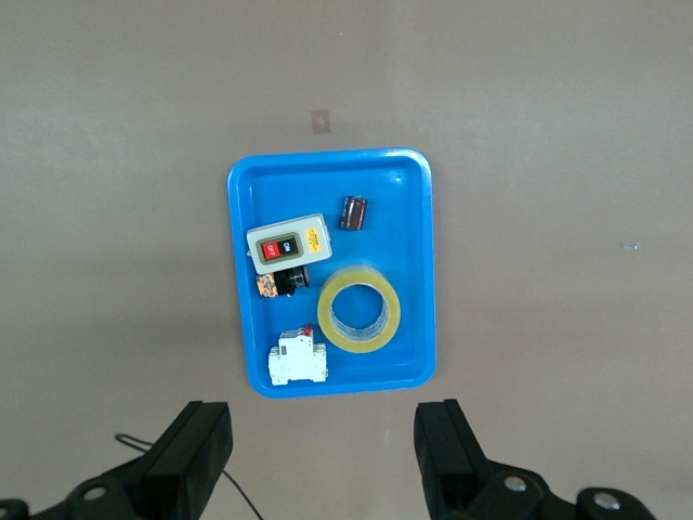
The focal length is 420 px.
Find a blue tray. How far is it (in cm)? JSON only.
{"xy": [273, 189], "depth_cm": 56.6}
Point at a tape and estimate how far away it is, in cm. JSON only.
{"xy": [371, 338], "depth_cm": 56.8}
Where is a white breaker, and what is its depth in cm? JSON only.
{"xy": [299, 358], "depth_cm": 57.5}
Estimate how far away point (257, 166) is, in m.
0.536
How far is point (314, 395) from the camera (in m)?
0.626
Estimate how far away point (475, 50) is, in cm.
54.6
